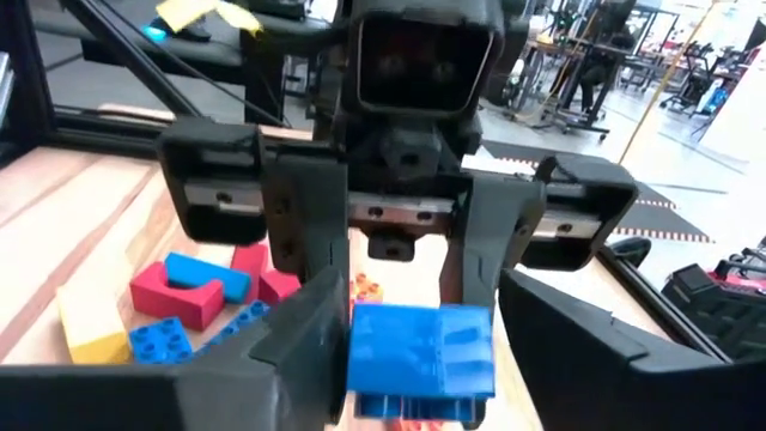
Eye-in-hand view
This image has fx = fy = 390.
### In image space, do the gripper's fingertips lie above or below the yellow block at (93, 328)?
Above.

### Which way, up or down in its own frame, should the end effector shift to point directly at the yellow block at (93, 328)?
Down.

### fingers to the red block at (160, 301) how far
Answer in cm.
26.3 centimetres.

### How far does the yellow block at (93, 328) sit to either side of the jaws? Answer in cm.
20.5 centimetres left.

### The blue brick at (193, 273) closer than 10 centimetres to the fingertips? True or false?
False.

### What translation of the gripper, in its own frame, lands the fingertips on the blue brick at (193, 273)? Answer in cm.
17.4 centimetres left / 10.0 centimetres down / 18.9 centimetres forward.

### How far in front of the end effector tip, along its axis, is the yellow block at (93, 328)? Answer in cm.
11.6 centimetres.

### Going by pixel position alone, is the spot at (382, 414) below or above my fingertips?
Below.

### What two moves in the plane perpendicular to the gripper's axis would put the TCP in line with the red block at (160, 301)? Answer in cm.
18.4 centimetres left / 10.6 centimetres down.

